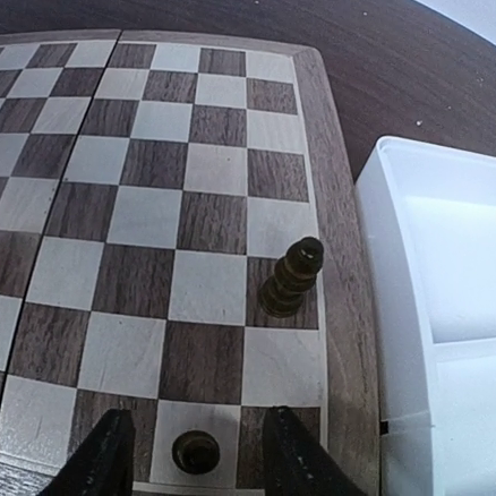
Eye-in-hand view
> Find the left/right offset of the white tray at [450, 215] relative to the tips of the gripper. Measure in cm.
15.5cm to the right.
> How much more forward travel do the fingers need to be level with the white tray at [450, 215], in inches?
Approximately 4.8in.
